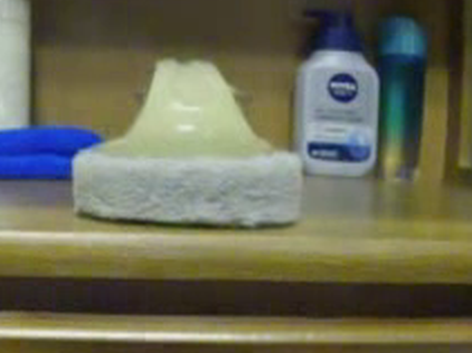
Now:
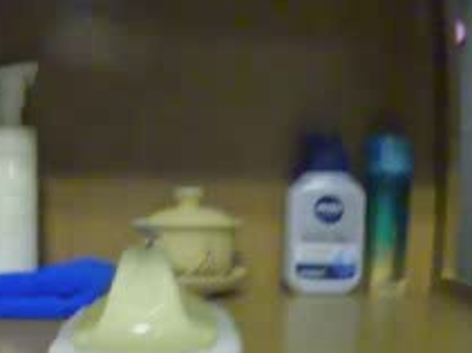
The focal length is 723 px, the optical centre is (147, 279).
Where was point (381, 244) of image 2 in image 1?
[394, 129]
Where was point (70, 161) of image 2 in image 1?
[64, 34]
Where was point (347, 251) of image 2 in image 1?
[361, 132]
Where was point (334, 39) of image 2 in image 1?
out of view
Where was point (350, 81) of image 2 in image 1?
out of view
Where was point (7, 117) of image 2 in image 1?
out of view
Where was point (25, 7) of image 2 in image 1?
out of view
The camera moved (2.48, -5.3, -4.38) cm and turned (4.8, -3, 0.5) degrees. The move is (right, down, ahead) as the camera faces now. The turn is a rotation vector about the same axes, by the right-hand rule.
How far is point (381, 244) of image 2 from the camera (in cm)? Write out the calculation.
Match in image 1: (394, 129)
Lens distortion: too large to triangulate
Estimated depth ≈ 55.6 cm
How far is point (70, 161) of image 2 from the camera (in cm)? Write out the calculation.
Match in image 1: (64, 34)
Lens distortion: too large to triangulate
Estimated depth ≈ 56.8 cm
